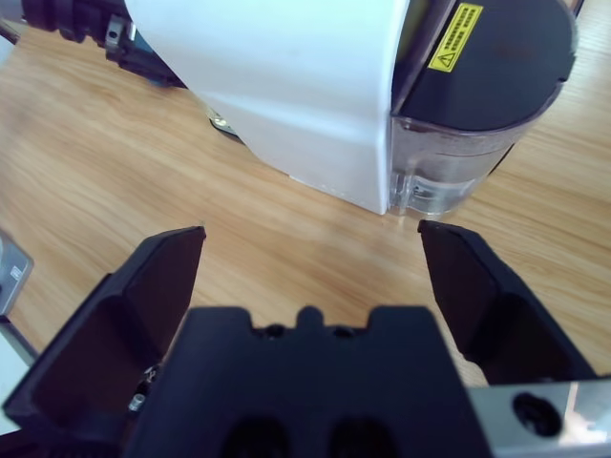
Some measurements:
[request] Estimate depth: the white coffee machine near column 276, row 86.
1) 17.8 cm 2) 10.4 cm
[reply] 1)
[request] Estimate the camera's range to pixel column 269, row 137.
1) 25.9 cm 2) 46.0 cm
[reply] 1)
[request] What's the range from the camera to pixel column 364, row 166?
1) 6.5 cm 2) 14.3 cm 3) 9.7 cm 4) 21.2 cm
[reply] 4)
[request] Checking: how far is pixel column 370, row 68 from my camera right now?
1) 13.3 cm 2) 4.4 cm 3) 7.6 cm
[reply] 1)
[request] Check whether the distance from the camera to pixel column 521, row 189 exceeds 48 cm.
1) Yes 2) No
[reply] 2)
